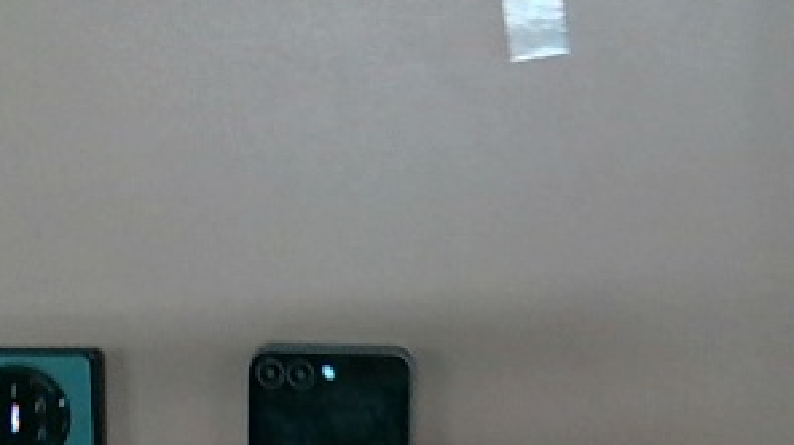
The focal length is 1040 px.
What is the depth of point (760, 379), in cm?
45.8
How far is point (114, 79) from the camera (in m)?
0.450
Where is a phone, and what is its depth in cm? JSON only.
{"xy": [333, 406], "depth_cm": 45.0}
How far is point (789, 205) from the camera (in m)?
0.448
